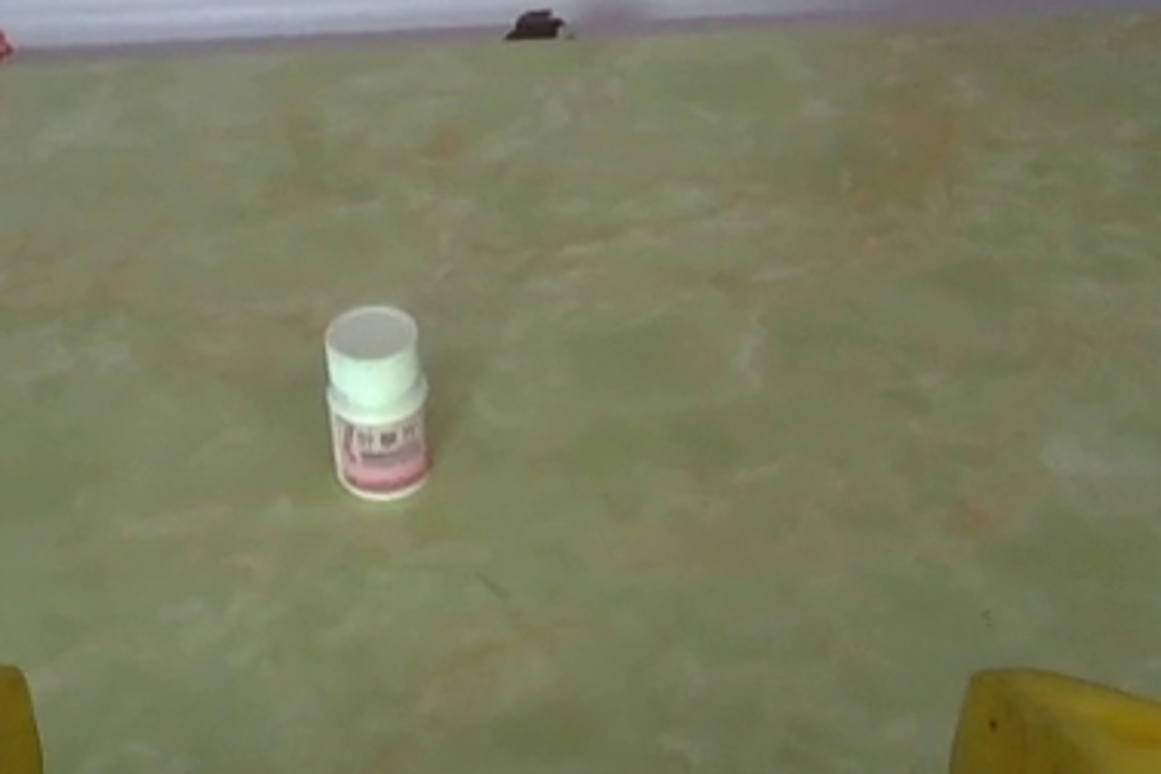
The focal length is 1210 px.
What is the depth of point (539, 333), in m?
0.41
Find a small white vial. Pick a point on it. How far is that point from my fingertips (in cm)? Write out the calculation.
Where the fingertips would meet: pixel (493, 656), depth ≈ 9.5 cm
Small white vial: pixel (379, 446), depth ≈ 33.4 cm
Forward = object depth − fingertip depth = 33.4 − 9.5 = 23.9 cm
Right of the fingertips ≈ -2.9 cm
Down from the fingertips ≈ 1.7 cm
Distance = √(forward² + right² + down²) = √(23.9² + (-2.9)² + 1.7²) = 24.1 cm
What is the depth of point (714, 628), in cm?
30.5
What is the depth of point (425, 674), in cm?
29.7
